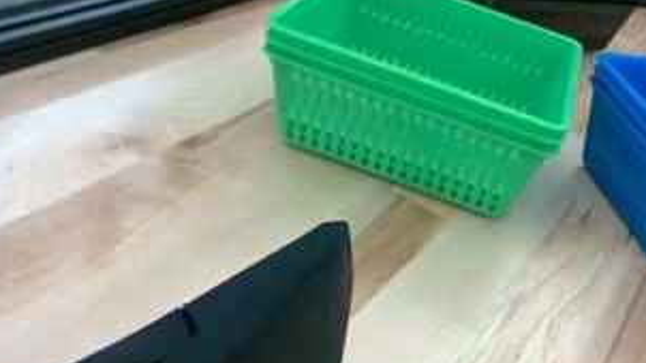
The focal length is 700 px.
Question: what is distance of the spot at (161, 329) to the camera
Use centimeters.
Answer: 7.6cm

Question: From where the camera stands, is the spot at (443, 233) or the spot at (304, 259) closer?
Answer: the spot at (304, 259)

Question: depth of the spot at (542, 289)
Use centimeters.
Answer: 32.6cm

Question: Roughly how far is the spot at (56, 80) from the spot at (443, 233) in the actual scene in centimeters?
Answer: 21.8cm

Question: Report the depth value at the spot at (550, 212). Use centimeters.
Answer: 37.4cm

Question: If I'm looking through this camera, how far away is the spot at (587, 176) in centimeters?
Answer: 40.7cm

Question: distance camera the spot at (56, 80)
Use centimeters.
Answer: 39.3cm

